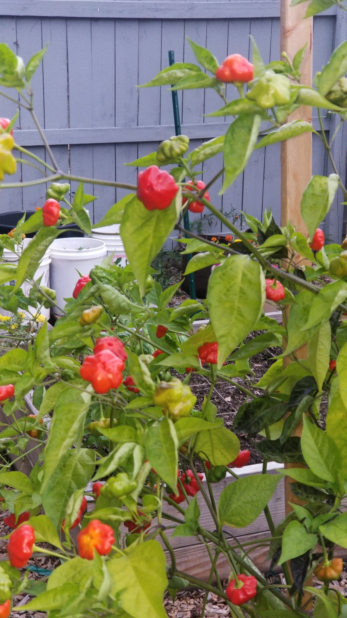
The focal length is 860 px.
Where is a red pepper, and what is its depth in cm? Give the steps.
Position in the image: (155, 188)
Opposite edges: (147, 167), (163, 209)
Span in the image = sqrt((163 - 147)^2 + (209 - 167)^2) = 45 px
Physical span: about 4.2 cm
Depth = focal length * physical span / span in the image = 860 * 4.2 / 45 = 80.3 cm
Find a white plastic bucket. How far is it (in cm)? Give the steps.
Position in the image: (73, 264)
Opposite edges: (52, 310), (89, 238)
Span in the image = sqrt((89 - 52)^2 + (310 - 238)^2) = 81 px
Physical span: about 40.0 cm
Depth = focal length * physical span / span in the image = 860 * 40.0 / 81 = 424.7 cm
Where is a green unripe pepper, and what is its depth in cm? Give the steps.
Position in the image: (270, 90)
Opposite edges: (246, 96), (289, 86)
Span in the image = sqrt((289 - 246)^2 + (96 - 86)^2) = 44 px
Physical span: about 4.0 cm
Depth = focal length * physical span / span in the image = 860 * 4.0 / 44 = 78.2 cm
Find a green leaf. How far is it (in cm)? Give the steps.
Position in the image: (234, 301)
Opposite edges: (220, 366), (244, 255)
Span in the image = sqrt((244 - 220)^2 + (366 - 255)^2) = 114 px
Physical span: about 11.9 cm
Depth = focal length * physical span / span in the image = 860 * 11.9 / 114 = 89.8 cm
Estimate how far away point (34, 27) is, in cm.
484.5
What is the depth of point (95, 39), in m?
5.040
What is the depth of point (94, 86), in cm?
517.1
